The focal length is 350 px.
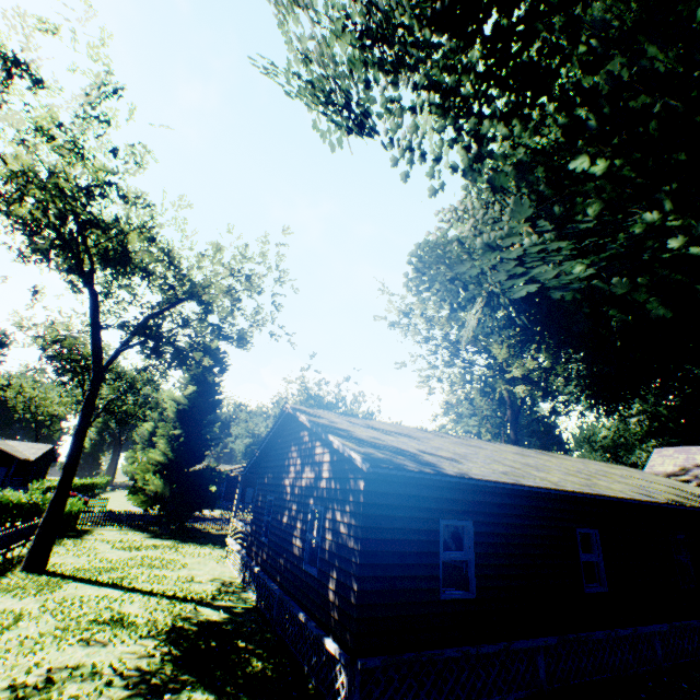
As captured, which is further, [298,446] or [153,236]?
[153,236]

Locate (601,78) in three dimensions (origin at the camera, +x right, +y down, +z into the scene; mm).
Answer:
(5760, -6237, 8031)

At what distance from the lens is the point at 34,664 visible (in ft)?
24.3

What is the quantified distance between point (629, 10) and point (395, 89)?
7726 mm

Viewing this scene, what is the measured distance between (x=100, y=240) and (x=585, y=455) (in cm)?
8969

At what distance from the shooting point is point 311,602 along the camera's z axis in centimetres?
860

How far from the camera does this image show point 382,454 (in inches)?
299

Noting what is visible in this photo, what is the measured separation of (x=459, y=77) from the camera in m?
8.49

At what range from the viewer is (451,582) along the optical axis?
13.9 metres

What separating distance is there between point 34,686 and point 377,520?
7204 mm

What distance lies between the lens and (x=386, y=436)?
10289mm

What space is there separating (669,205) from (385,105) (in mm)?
7708

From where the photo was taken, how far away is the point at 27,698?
20.8 feet

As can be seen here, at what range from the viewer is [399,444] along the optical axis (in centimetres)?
945

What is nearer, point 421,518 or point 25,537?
point 421,518

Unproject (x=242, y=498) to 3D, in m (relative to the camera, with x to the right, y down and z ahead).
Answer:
(-18.27, 25.13, 59.34)

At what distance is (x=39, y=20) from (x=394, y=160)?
1416cm

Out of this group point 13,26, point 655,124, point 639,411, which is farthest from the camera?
point 639,411

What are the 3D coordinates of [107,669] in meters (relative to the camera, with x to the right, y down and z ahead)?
(-5.20, 6.87, 7.52)

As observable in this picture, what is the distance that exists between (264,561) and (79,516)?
2035cm

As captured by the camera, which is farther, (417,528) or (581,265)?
(417,528)

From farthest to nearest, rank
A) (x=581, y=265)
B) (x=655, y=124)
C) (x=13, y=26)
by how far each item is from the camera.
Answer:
(x=13, y=26)
(x=581, y=265)
(x=655, y=124)

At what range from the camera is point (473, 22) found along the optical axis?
7.24 metres
